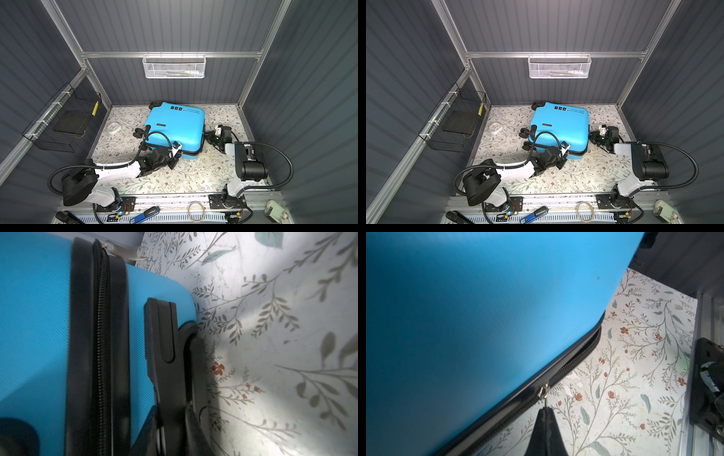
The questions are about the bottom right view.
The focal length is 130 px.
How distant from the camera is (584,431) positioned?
18.0cm

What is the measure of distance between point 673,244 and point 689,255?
5.2 cm

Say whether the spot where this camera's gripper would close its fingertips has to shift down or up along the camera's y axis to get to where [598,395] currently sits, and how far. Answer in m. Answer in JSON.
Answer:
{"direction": "down", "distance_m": 0.028}

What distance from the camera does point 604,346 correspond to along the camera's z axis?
25.4 centimetres

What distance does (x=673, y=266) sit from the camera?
0.396 meters

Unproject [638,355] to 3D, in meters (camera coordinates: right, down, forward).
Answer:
(0.188, 0.021, 0.252)

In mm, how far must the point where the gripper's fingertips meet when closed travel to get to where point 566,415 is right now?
111

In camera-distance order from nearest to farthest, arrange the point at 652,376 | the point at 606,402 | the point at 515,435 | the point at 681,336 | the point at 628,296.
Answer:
1. the point at 515,435
2. the point at 606,402
3. the point at 652,376
4. the point at 681,336
5. the point at 628,296

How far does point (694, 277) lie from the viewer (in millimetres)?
382

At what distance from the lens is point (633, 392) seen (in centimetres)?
21.5

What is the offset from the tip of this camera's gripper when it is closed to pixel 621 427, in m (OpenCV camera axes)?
(0.114, 0.066, 0.094)

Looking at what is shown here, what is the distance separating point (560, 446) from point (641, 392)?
0.731ft

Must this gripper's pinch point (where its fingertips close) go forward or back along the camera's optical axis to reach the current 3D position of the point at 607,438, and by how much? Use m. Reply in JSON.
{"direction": "forward", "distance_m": 0.085}

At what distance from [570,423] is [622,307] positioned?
283 millimetres

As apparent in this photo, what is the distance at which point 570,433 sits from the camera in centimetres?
17.8

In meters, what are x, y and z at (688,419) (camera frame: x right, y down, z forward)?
(0.231, 0.114, 0.203)

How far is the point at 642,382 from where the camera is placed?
225mm

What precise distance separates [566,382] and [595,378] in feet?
0.174

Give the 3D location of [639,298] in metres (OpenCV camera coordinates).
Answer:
(0.256, -0.117, 0.339)

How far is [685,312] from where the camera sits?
32.8 cm

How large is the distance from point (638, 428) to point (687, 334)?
256 millimetres

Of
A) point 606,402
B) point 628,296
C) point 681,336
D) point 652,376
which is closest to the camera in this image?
point 606,402

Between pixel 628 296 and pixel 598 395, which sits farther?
pixel 628 296

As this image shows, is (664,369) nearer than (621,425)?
No

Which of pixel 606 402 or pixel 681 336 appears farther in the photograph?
pixel 681 336

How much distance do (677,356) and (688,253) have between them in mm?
317

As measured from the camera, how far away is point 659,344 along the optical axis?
27.0 cm
